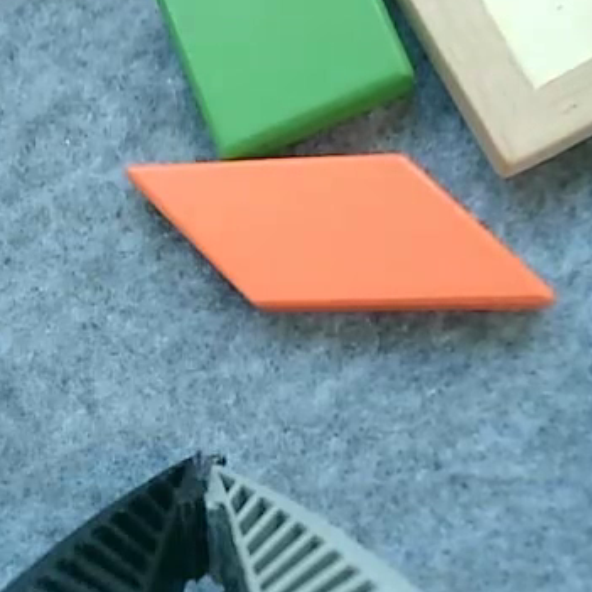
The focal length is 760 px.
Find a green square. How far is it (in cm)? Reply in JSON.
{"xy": [289, 44], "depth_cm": 12.7}
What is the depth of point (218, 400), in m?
0.137
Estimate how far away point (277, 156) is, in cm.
13.6
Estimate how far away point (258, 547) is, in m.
0.105
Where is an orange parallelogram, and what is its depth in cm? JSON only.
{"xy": [338, 231], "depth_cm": 12.5}
